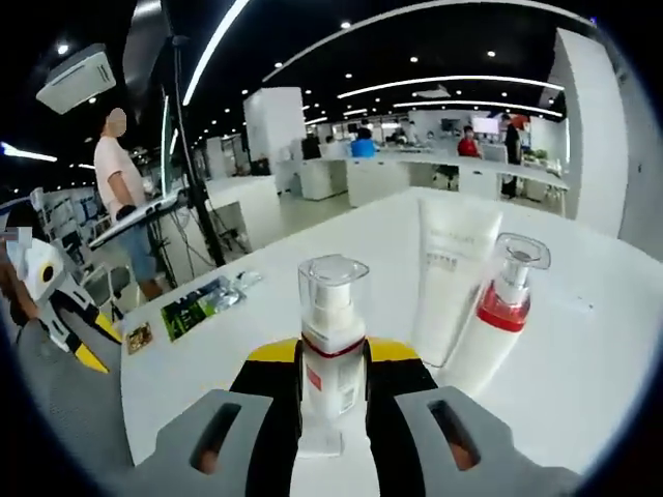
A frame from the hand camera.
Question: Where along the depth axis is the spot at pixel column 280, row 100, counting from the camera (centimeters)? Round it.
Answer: 384

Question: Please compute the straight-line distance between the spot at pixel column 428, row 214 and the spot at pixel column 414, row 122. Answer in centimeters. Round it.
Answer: 594

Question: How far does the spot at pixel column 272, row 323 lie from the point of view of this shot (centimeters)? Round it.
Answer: 29

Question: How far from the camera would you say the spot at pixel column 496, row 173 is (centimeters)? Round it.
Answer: 156

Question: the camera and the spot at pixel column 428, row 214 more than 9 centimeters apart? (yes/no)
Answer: Yes.

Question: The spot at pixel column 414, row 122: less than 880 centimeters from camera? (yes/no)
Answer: Yes.

